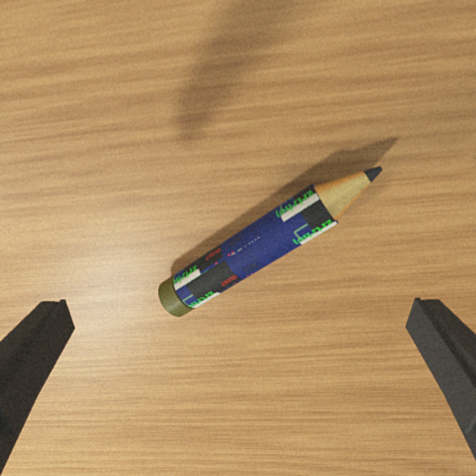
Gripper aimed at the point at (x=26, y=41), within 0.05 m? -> No
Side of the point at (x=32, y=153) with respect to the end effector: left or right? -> Left
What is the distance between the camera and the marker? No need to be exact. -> 0.13 m
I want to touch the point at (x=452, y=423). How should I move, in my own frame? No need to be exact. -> Right 0.13 m, then down 0.12 m, then forward 0.04 m
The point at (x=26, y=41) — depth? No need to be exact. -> 0.12 m
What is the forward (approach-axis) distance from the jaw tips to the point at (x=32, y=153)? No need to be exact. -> 0.06 m
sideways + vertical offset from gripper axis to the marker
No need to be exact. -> Right 0.01 m, then up 0.01 m
